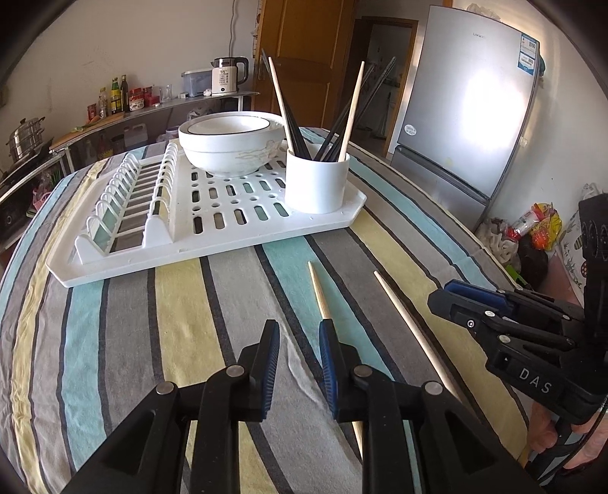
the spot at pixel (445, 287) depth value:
6.2 inches
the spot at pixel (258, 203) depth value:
10.2 inches
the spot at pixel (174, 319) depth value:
6.1 inches
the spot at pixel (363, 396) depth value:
2.6 inches
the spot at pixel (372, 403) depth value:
2.4 inches
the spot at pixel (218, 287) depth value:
7.1 inches
